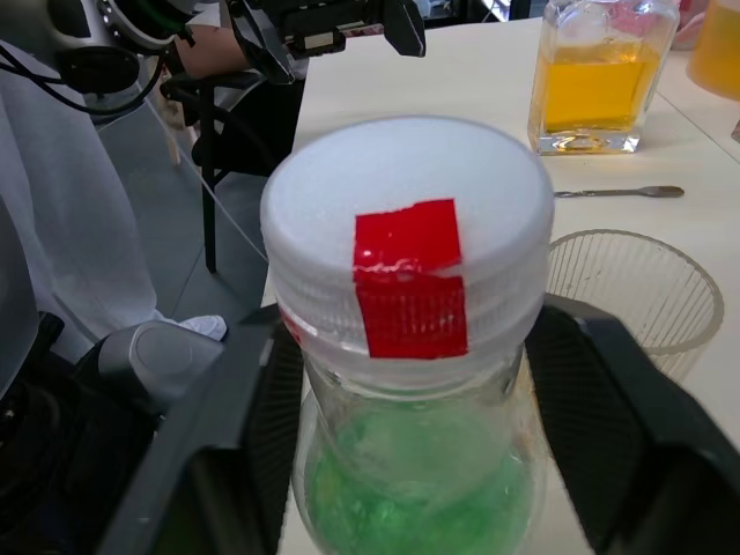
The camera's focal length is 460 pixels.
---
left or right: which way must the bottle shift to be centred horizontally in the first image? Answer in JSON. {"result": "left"}
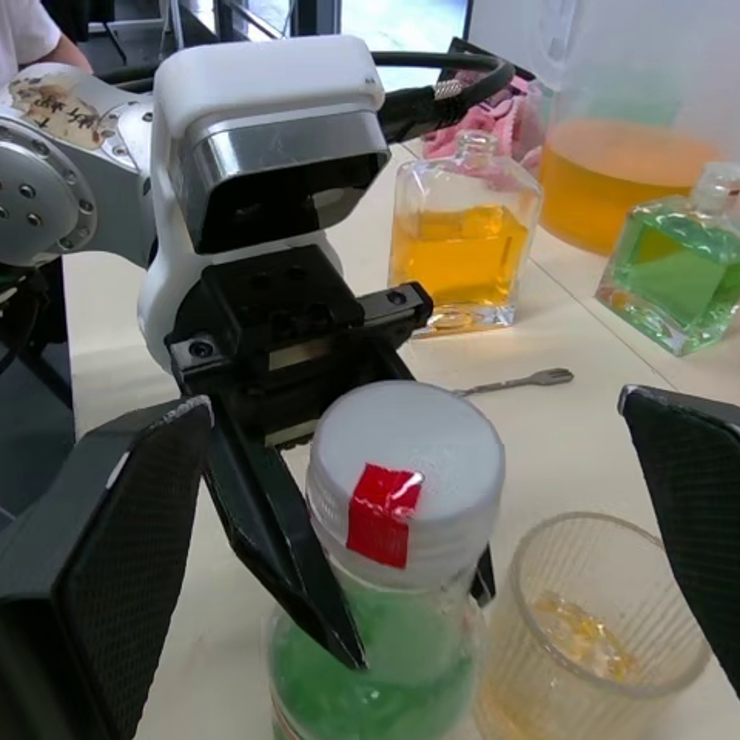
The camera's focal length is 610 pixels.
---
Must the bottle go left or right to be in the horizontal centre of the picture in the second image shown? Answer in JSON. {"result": "left"}
